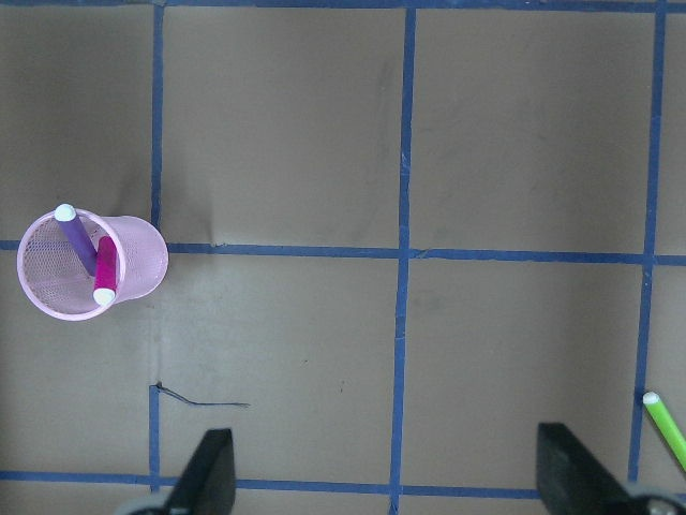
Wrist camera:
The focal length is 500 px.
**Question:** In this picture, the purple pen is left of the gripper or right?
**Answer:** left

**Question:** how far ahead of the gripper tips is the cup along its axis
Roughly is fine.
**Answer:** 272mm

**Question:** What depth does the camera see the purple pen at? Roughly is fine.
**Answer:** 402mm

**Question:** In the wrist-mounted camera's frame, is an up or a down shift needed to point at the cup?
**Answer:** up

